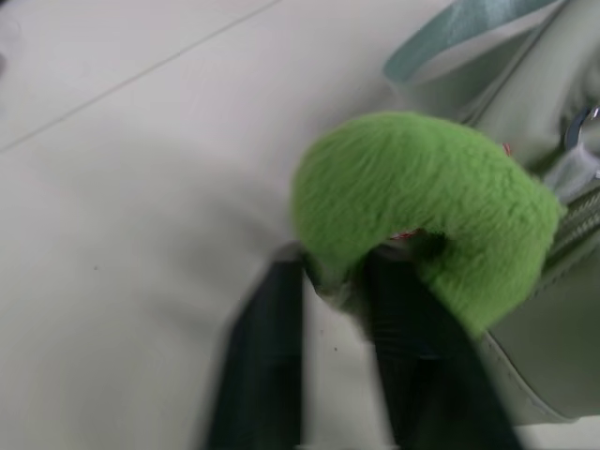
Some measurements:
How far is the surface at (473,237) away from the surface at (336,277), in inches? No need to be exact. About 1 in apart.
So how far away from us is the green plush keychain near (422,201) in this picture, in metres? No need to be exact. The green plush keychain near (422,201) sits about 0.07 m away.
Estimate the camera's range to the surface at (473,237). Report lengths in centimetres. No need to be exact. It's roughly 7 cm from the lens.
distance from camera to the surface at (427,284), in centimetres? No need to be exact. It's about 7 cm away.
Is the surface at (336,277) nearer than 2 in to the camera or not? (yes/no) no
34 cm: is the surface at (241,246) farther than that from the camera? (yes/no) no
